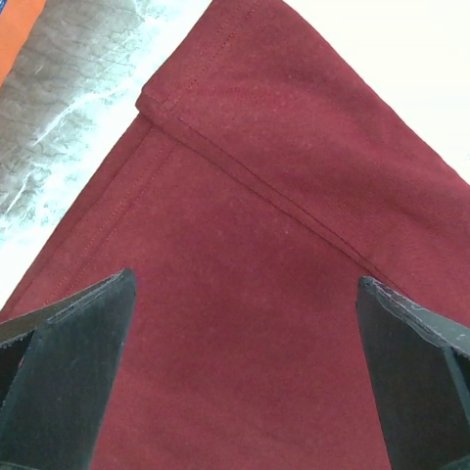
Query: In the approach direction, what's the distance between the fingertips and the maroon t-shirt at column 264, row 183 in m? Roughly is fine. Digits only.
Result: 0.11
